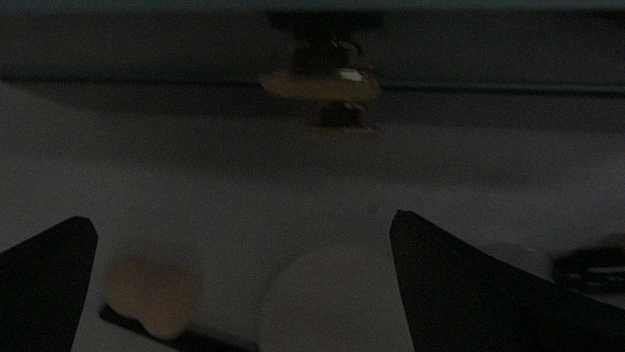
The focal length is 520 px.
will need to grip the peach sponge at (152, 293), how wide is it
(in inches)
1.3 inches.
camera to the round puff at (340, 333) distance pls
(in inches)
10.4 inches.
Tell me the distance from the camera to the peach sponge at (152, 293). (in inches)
10.7 inches.
